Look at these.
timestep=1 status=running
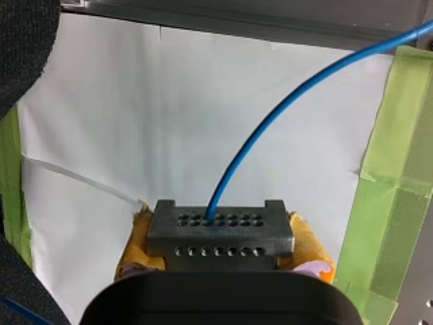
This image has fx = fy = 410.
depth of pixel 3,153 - 50.2 centimetres
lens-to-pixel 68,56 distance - 41.1 centimetres
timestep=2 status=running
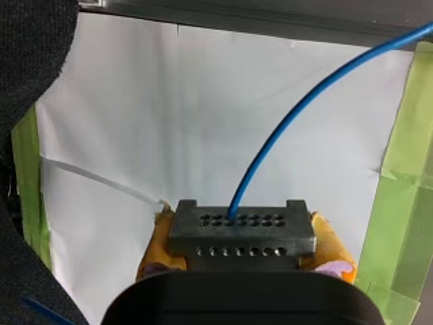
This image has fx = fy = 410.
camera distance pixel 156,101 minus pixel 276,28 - 7.6 centimetres
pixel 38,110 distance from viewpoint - 47.5 centimetres
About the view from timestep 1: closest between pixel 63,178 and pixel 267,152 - pixel 267,152
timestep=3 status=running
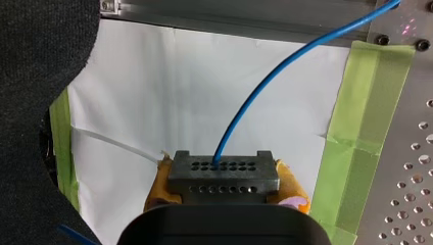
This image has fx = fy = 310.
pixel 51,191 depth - 53.3 centimetres
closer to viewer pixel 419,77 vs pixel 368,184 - pixel 419,77
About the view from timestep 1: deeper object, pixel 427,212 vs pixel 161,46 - pixel 161,46
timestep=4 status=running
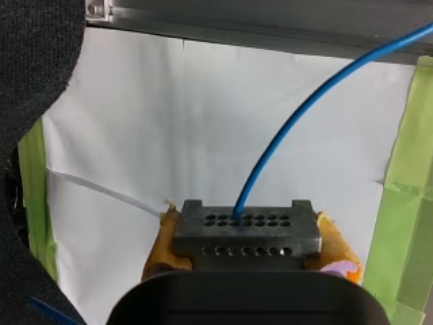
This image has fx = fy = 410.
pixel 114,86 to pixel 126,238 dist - 17.4 centimetres
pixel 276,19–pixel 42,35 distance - 19.9 centimetres
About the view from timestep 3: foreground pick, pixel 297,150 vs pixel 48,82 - pixel 297,150
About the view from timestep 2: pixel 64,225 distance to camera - 51.4 centimetres
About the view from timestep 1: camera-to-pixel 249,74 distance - 32.8 centimetres
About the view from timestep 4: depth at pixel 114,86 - 41.5 centimetres
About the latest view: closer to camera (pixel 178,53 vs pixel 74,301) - pixel 178,53
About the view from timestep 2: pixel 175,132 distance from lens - 39.1 centimetres
